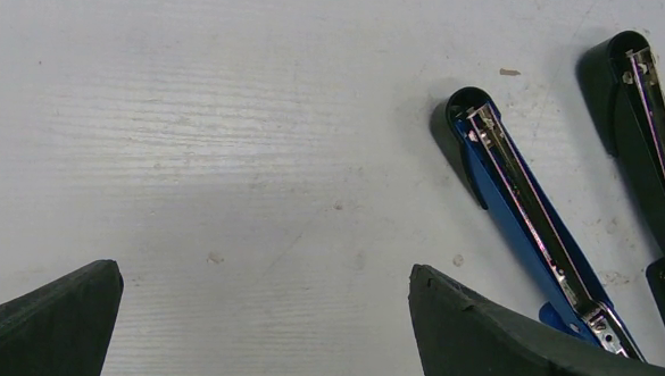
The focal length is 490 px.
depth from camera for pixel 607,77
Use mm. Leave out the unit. 282
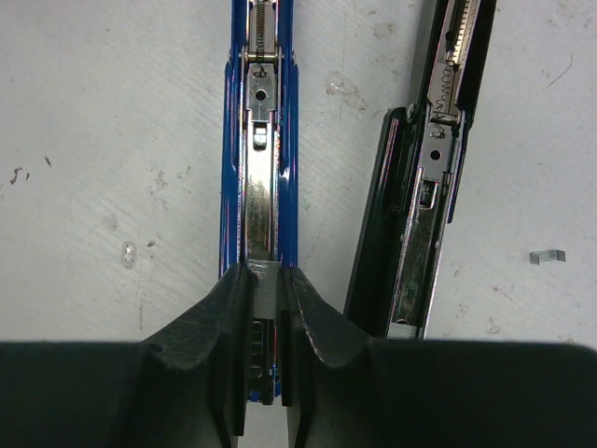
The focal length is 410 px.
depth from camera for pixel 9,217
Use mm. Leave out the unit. 176
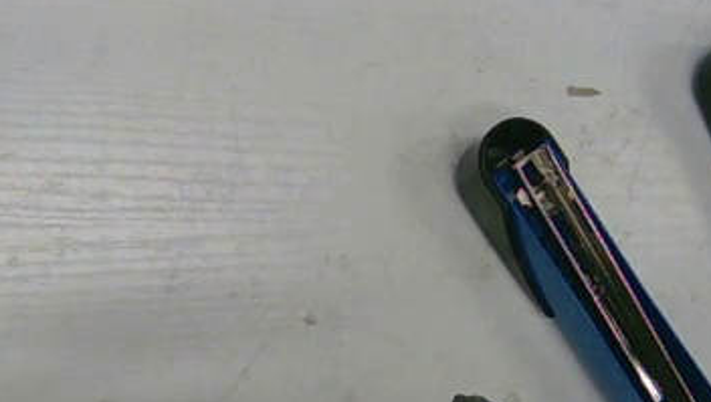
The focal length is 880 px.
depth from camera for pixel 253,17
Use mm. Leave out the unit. 292
